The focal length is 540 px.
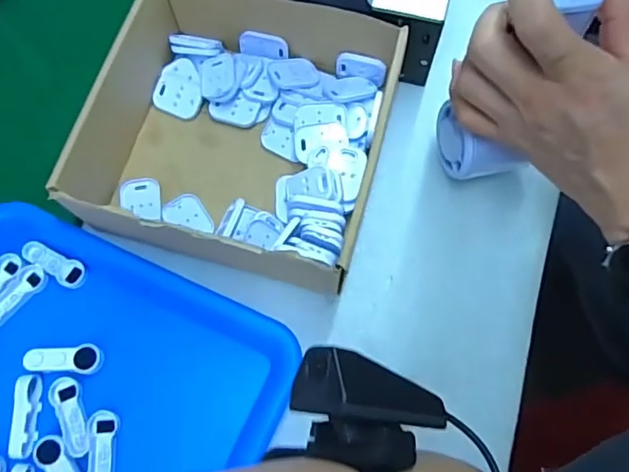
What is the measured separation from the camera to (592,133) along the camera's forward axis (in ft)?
0.982

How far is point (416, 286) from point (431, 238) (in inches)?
1.53

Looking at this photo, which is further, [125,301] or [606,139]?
[125,301]

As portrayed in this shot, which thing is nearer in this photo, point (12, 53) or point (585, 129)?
point (585, 129)

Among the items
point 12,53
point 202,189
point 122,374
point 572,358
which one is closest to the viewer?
point 122,374

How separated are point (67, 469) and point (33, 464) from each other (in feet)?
0.081

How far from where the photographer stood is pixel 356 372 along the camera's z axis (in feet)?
0.718

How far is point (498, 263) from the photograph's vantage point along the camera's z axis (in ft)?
1.255

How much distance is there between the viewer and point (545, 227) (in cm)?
40.1

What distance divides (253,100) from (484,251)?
212 mm

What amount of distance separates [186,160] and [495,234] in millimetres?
240

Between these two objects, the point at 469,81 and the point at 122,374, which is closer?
the point at 469,81

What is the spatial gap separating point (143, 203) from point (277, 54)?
0.159 meters

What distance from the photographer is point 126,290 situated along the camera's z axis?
0.383m

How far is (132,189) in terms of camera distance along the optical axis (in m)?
0.409

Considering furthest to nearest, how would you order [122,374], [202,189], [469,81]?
1. [202,189]
2. [122,374]
3. [469,81]

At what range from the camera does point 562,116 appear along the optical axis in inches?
11.71

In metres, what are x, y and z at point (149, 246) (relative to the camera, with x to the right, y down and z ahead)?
(-0.122, 0.008, 0.397)

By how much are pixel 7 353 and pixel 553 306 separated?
64.2cm

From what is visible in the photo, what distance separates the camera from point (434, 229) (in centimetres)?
40.1

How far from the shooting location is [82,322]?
1.236 feet

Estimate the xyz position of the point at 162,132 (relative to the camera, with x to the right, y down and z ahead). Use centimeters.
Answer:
(-12.1, -8.2, 42.7)

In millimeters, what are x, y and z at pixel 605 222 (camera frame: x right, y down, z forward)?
(176, -8, 329)
